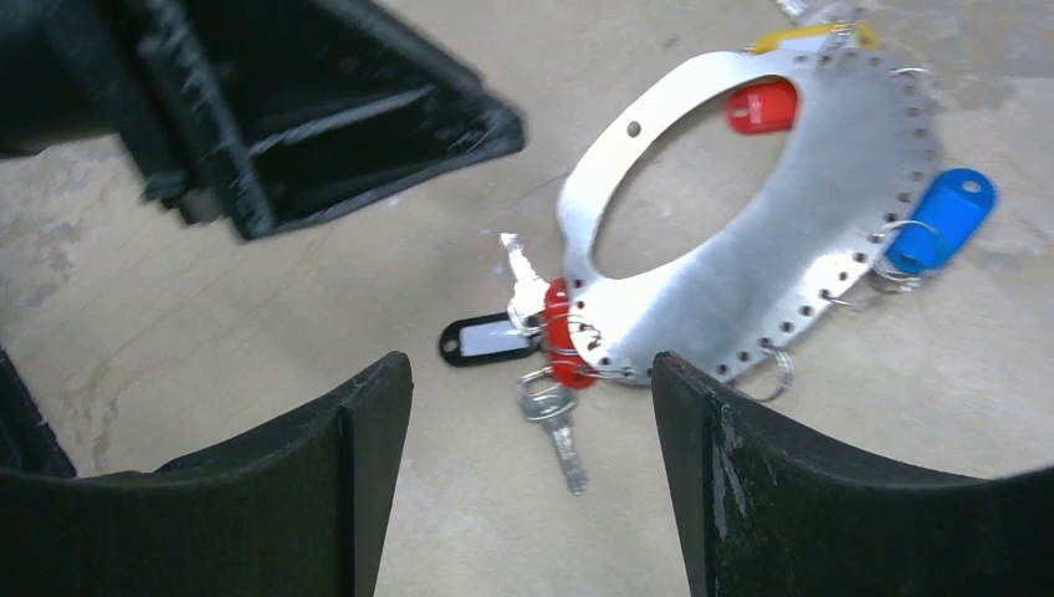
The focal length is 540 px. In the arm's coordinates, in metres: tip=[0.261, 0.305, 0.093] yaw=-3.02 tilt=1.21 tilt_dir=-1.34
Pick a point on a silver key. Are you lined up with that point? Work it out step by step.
Silver key: pixel (547, 404)
Going straight down, the gripper lands at: (591, 400)
Error right in the picture ≈ -0.018 m
Error up in the picture ≈ -0.002 m
Picture right, in the arm's axes = (cos(yaw), sin(yaw)) = (cos(-3.02), sin(-3.02)) = (-0.993, -0.121)
Picture up, in the arm's axes = (-sin(yaw), cos(yaw)) = (0.121, -0.993)
Move = error right × picture right + error up × picture up = -0.018 × (-0.993, -0.121) + (-0.002) × (0.121, -0.993) = (0.018, 0.004) m
New position = tip + move = (0.261, 0.305) + (0.018, 0.004) = (0.279, 0.309) m
Distance to move = √(0.018² + 0.004²) = 0.018 m
Lined up (within 0.02 m)? 0.018 < 0.02, so yes
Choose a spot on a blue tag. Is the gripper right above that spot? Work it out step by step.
Blue tag: pixel (956, 204)
Going straight down, the gripper lands at: (591, 400)
Error right in the picture ≈ 0.142 m
Error up in the picture ≈ 0.065 m
Picture right, in the arm's axes = (cos(yaw), sin(yaw)) = (cos(-3.02), sin(-3.02)) = (-0.993, -0.121)
Picture up, in the arm's axes = (-sin(yaw), cos(yaw)) = (0.121, -0.993)
Move = error right × picture right + error up × picture up = 0.142 × (-0.993, -0.121) + 0.065 × (0.121, -0.993) = (-0.133, -0.082) m
New position = tip + move = (0.261, 0.305) + (-0.133, -0.082) = (0.128, 0.223) m
Distance to move = √((-0.133)² + (-0.082)²) = 0.156 m
Lined up (within 0.02 m)? 0.156 ≥ 0.02, so no
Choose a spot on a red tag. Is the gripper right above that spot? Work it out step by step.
Red tag: pixel (762, 105)
Going straight down, the gripper lands at: (591, 400)
Error right in the picture ≈ 0.082 m
Error up in the picture ≈ 0.123 m
Picture right, in the arm's axes = (cos(yaw), sin(yaw)) = (cos(-3.02), sin(-3.02)) = (-0.993, -0.121)
Picture up, in the arm's axes = (-sin(yaw), cos(yaw)) = (0.121, -0.993)
Move = error right × picture right + error up × picture up = 0.082 × (-0.993, -0.121) + 0.123 × (0.121, -0.993) = (-0.067, -0.132) m
New position = tip + move = (0.261, 0.305) + (-0.067, -0.132) = (0.194, 0.173) m
Distance to move = √((-0.067)² + (-0.132)²) = 0.148 m
Lined up (within 0.02 m)? 0.148 ≥ 0.02, so no
